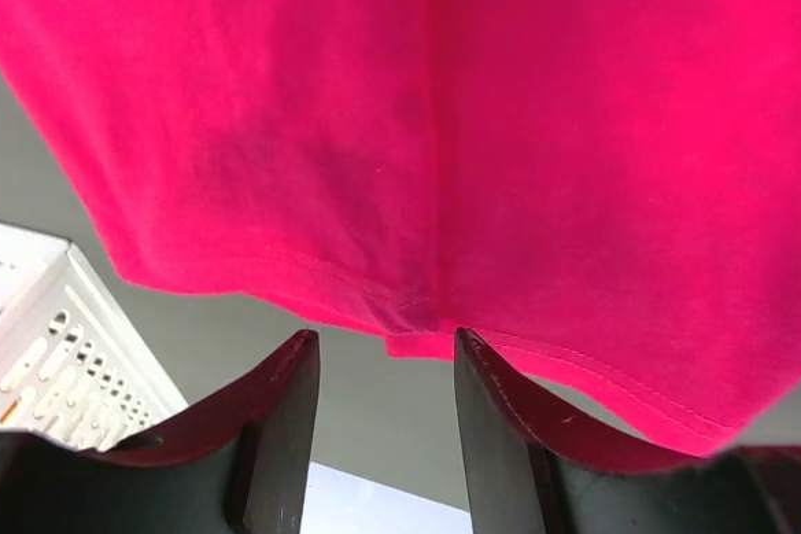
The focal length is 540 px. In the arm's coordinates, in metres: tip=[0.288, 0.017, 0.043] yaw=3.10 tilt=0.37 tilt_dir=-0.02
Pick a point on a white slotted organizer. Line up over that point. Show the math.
White slotted organizer: pixel (40, 354)
Going straight down, the gripper lands at: (404, 300)
Offset right in the image ≈ -0.149 m
Offset up in the image ≈ -0.065 m
Image right, in the arm's axes = (cos(yaw), sin(yaw)) = (cos(3.10), sin(3.10)) = (-0.999, 0.042)
Image up, in the arm's axes = (-sin(yaw), cos(yaw)) = (-0.042, -0.999)
Move = offset right × image right + offset up × image up = -0.149 × (-0.999, 0.042) + (-0.065) × (-0.042, -0.999) = (0.152, 0.059) m
Target = tip + move = (0.288, 0.017) + (0.152, 0.059) = (0.440, 0.076) m
Length of the move = √(0.152² + 0.059²) = 0.163 m
Already lined up (within 0.02 m)? 0.163 ≥ 0.02, so no
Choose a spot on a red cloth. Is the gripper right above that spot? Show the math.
Red cloth: pixel (534, 146)
Going straight down, the gripper lands at: (404, 300)
Offset right in the image ≈ 0.026 m
Offset up in the image ≈ 0.056 m
Image right, in the arm's axes = (cos(yaw), sin(yaw)) = (cos(3.10), sin(3.10)) = (-0.999, 0.042)
Image up, in the arm's axes = (-sin(yaw), cos(yaw)) = (-0.042, -0.999)
Move = offset right × image right + offset up × image up = 0.026 × (-0.999, 0.042) + 0.056 × (-0.042, -0.999) = (-0.028, -0.055) m
Target = tip + move = (0.288, 0.017) + (-0.028, -0.055) = (0.260, -0.038) m
Length of the move = √((-0.028)² + (-0.055)²) = 0.062 m
Lined up (within 0.02 m)? 0.062 ≥ 0.02, so no
